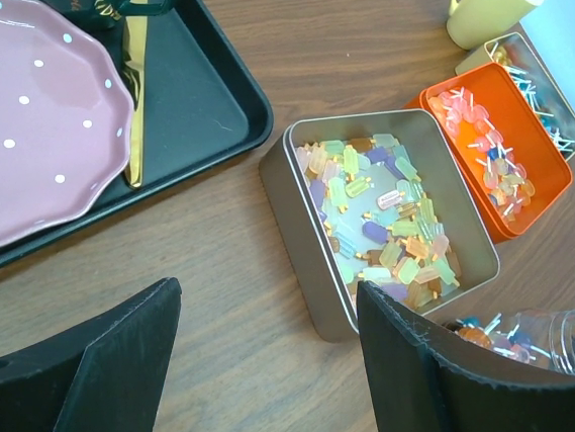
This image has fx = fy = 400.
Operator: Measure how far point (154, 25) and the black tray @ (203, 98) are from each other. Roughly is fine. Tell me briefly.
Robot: Measured point to point, point (154, 25) and the black tray @ (203, 98) are 82 mm apart.
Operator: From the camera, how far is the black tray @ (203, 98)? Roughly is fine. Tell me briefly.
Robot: Looking through the camera, the black tray @ (203, 98) is about 357 mm away.
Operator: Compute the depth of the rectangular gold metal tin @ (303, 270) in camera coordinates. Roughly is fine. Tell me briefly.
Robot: The rectangular gold metal tin @ (303, 270) is at a depth of 328 mm.
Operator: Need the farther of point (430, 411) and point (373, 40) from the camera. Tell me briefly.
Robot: Between point (373, 40) and point (430, 411), the one that lies farther from the camera is point (373, 40).
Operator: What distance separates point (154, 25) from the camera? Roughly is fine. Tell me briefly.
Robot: From where the picture was taken, point (154, 25) is about 361 mm away.
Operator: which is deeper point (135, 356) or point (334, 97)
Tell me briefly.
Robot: Of point (135, 356) and point (334, 97), the one farther from the camera is point (334, 97).
